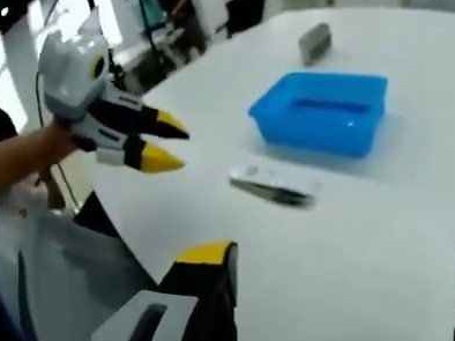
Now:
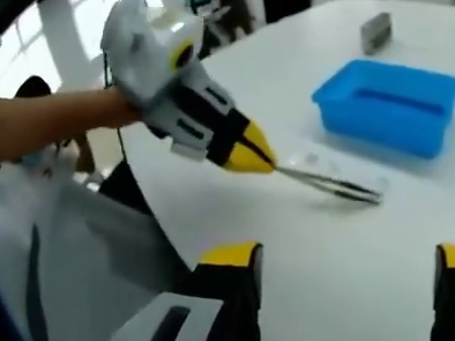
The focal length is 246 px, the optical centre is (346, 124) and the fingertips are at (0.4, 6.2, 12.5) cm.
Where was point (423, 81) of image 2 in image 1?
[353, 85]
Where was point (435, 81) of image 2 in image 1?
[365, 83]
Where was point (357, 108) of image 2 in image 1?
[292, 118]
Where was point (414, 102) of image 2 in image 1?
[347, 106]
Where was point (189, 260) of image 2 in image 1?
[157, 276]
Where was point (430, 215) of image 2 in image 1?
[363, 210]
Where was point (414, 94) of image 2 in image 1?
[346, 98]
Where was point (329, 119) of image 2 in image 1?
[267, 131]
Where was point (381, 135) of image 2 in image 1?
[313, 141]
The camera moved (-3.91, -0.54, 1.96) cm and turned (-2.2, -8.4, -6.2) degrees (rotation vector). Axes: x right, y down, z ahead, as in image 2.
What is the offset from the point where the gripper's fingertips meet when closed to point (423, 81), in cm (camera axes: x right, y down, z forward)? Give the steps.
Match in image 1: (353, 85)
Lens distortion: too large to triangulate
Depth ≈ 33.5 cm
Right of the camera ≈ 11.0 cm
Down from the camera ≈ -6.1 cm
Offset = (right, down, depth) - fingertips = (11.0, -6.1, 33.5) - (0.4, 6.2, 12.5) = (10.6, -12.3, 21.0) cm
Would the fingertips close on that exact spot? no
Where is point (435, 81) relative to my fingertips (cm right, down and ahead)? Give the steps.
Match in image 1: (365, 83)
Lens distortion: too large to triangulate
Depth ≈ 32.6 cm
Right of the camera ≈ 12.6 cm
Down from the camera ≈ -6.0 cm
Offset = (right, down, depth) - fingertips = (12.6, -6.0, 32.6) - (0.4, 6.2, 12.5) = (12.2, -12.2, 20.1) cm
Would the fingertips close on that exact spot? no
